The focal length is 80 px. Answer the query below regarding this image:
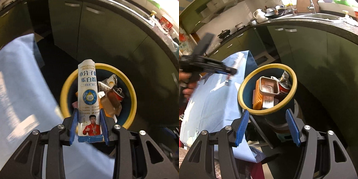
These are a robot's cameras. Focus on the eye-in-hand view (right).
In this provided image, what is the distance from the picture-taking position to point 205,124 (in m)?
0.234

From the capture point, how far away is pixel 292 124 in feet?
0.287

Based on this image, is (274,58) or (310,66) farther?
(274,58)

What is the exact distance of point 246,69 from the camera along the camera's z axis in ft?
2.093

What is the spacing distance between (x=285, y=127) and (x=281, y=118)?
109mm

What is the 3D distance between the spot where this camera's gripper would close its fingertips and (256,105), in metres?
0.157

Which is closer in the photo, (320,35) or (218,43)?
(320,35)

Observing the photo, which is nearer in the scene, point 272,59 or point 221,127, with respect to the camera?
point 221,127

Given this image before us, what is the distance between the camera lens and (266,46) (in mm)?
1424

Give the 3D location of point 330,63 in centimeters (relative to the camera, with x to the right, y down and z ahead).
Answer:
(33.1, -13.9, 34.5)

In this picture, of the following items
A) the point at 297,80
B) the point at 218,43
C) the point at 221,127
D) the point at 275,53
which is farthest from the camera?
the point at 218,43

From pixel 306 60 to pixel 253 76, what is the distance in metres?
0.436

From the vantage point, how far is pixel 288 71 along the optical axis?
0.317 m

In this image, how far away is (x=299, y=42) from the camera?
0.513 meters

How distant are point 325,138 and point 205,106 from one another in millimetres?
425

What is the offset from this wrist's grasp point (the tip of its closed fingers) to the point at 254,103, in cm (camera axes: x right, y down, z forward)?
(-4.8, 1.1, 16.3)

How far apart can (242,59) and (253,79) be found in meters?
0.206

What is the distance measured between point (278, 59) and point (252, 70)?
3.266ft

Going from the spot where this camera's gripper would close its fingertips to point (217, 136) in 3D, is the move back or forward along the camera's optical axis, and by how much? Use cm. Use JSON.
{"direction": "back", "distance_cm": 6.5}

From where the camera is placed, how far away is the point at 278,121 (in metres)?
0.408

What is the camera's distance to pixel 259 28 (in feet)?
3.496

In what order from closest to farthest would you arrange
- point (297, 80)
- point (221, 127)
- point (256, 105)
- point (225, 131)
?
1. point (225, 131)
2. point (221, 127)
3. point (256, 105)
4. point (297, 80)

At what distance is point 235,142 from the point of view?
0.059m

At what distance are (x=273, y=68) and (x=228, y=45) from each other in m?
1.658

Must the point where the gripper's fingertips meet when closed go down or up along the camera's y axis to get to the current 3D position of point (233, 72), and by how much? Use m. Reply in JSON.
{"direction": "up", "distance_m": 0.090}

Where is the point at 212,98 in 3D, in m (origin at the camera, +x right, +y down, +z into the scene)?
(-0.250, 0.041, 0.317)

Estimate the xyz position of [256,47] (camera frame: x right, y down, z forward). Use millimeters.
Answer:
(-272, -949, 1754)
